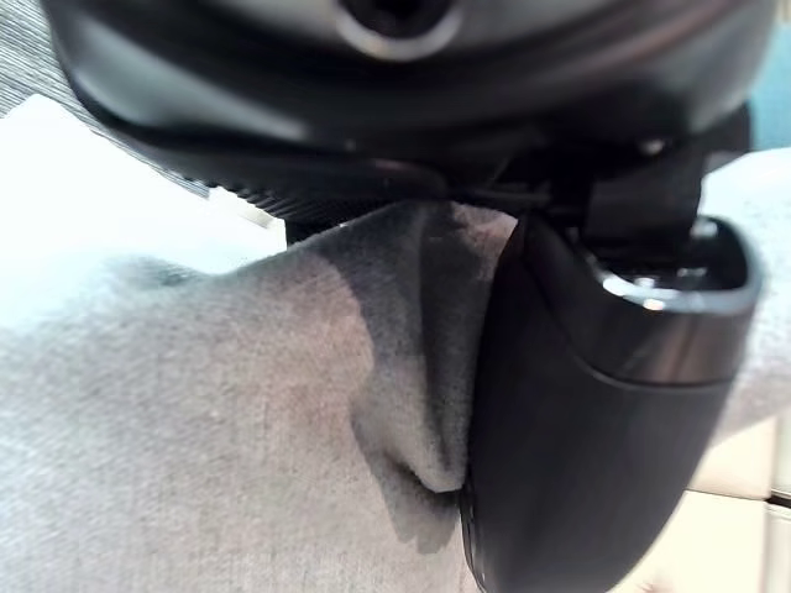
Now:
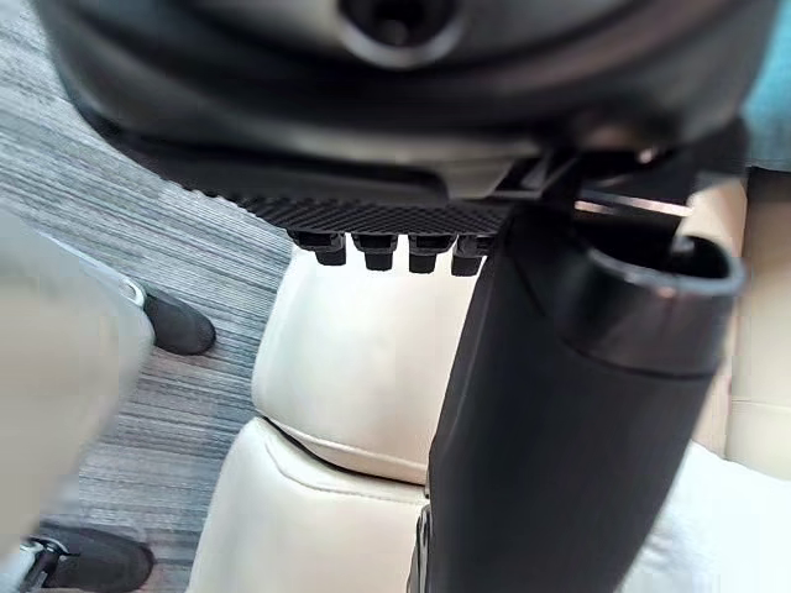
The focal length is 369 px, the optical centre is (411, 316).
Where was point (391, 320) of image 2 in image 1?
hidden
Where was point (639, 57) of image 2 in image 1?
on the gripper
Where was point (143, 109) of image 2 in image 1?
on the gripper
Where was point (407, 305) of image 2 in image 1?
hidden
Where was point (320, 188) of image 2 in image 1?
on the gripper
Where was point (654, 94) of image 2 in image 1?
on the gripper
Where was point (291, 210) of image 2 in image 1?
on the gripper
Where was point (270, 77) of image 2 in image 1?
on the gripper
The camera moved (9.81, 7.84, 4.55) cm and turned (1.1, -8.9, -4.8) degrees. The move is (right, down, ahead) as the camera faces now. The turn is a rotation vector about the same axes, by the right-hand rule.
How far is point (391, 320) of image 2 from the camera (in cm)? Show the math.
In image 1: hidden, so can't triangulate
Depth ≈ 27.7 cm
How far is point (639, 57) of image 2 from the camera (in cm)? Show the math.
In image 1: it moves with the camera, so can't triangulate
Depth ≈ 3.8 cm
